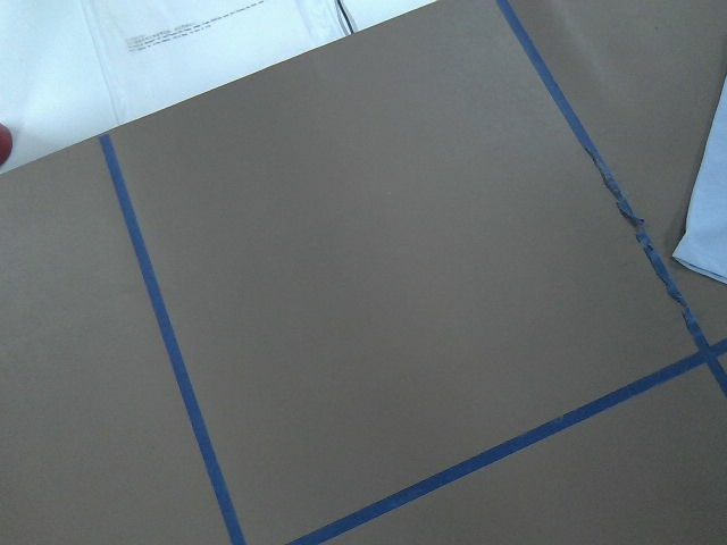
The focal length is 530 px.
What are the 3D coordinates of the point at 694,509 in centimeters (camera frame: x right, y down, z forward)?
(25.4, 18.0, 40.4)

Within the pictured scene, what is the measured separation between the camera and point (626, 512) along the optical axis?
0.41 meters

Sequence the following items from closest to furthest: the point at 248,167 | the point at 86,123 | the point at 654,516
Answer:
the point at 654,516
the point at 248,167
the point at 86,123

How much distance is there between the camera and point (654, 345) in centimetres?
43.4

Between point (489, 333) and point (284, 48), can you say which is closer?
point (489, 333)

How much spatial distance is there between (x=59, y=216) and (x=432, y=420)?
375mm

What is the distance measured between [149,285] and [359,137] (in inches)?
9.01

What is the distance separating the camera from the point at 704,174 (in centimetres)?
46.6

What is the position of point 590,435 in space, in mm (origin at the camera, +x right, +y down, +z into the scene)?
(179, 127, 419)

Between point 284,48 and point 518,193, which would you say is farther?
point 284,48

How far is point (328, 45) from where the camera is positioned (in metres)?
0.51

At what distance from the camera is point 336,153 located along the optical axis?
0.48 metres

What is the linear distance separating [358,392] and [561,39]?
1.253ft

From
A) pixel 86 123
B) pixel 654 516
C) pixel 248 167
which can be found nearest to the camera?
pixel 654 516

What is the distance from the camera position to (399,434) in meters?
0.42

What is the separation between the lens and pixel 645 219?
460 mm

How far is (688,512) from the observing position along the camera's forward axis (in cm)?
40.3

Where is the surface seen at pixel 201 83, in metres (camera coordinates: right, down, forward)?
(-0.190, -0.225, 0.618)

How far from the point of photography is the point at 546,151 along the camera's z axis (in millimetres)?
477

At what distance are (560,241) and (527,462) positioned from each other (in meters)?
0.19

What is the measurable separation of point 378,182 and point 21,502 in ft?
1.30

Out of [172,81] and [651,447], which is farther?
[172,81]

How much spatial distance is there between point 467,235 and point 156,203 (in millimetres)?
280
